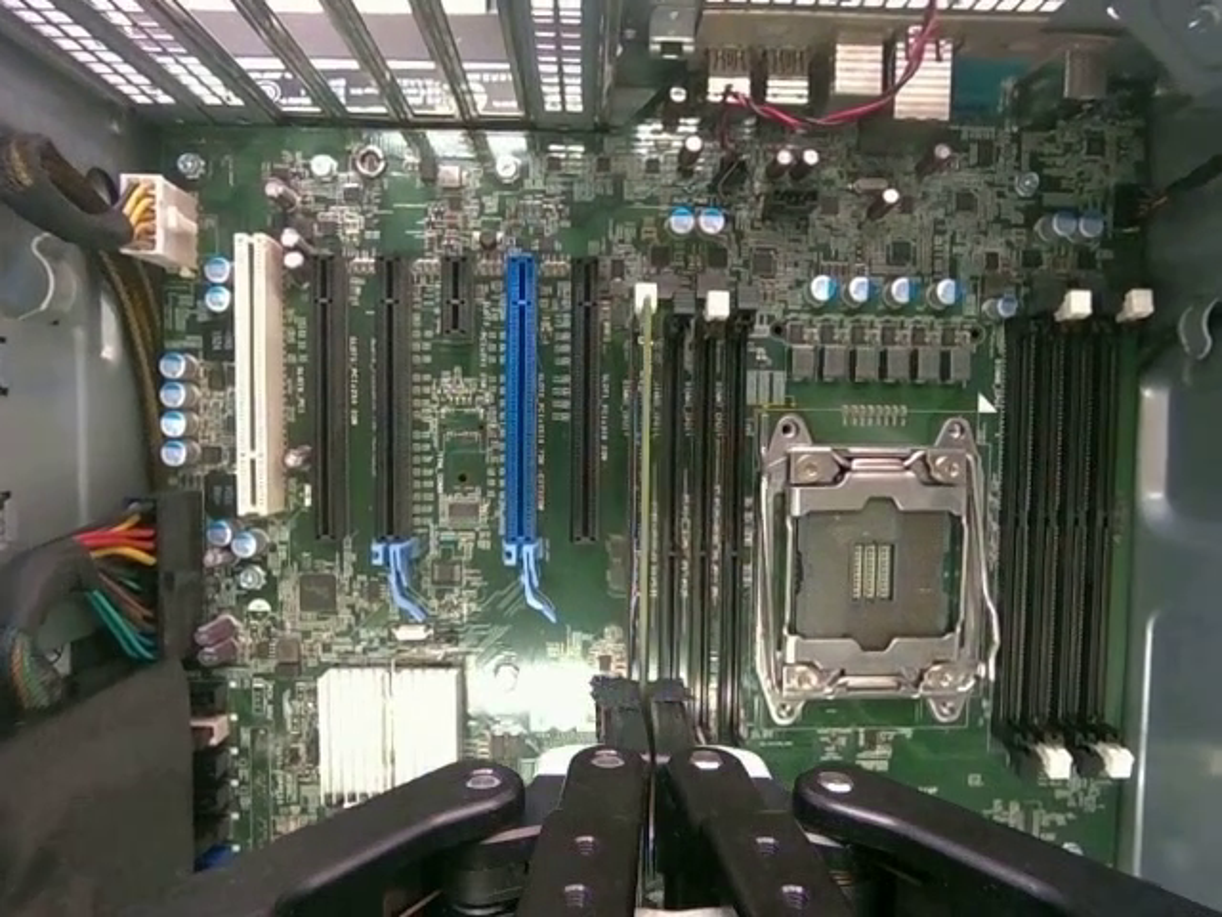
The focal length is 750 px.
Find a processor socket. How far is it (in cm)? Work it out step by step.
Position in the image: (875, 606)
Edges: (873, 448), (876, 697)
Apparent size = sqrt((876 - 873)^2 + (697 - 448)^2) = 249 px
Actual size: about 8.3 cm
Depth = focal length * actual size / apparent size = 750 * 8.3 / 249 = 25.0 cm
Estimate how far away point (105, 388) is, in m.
0.22
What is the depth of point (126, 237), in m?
0.20
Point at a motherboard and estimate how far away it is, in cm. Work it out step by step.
Position in the image: (684, 402)
Edges: (174, 476), (1128, 483)
Apparent size = sqrt((1128 - 174)^2 + (483 - 476)^2) = 954 px
Actual size: about 32.0 cm
Depth = focal length * actual size / apparent size = 750 * 32.0 / 954 = 25.2 cm
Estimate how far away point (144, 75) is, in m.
0.21
